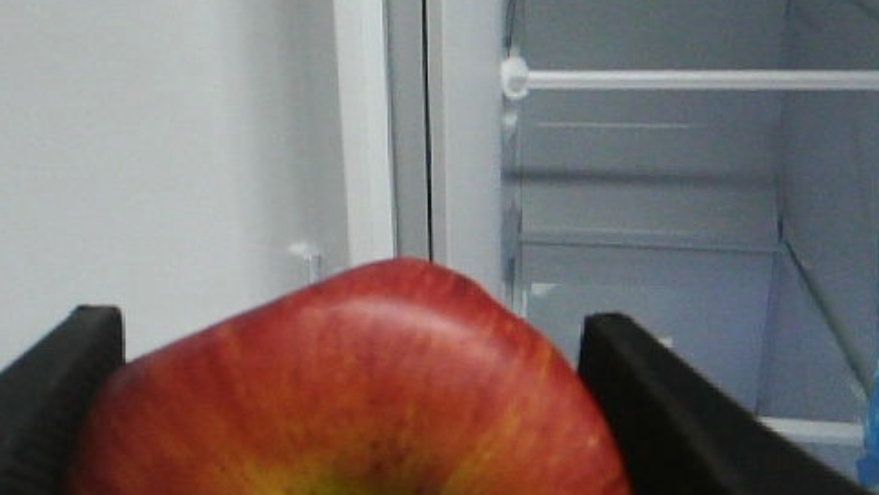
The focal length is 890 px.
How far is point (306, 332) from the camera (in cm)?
9.1
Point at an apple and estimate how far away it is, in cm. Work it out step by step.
Pixel: (368, 446)
Opposite edges: (80, 436), (610, 436)
Apparent size = 610 - 80 = 530 px
True size: about 5.1 cm
Depth = focal length * true size / apparent size = 890 * 5.1 / 530 = 8.6 cm
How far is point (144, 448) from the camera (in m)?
0.081
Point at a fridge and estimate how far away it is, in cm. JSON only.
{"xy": [170, 31], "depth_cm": 38.5}
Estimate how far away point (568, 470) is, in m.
0.080
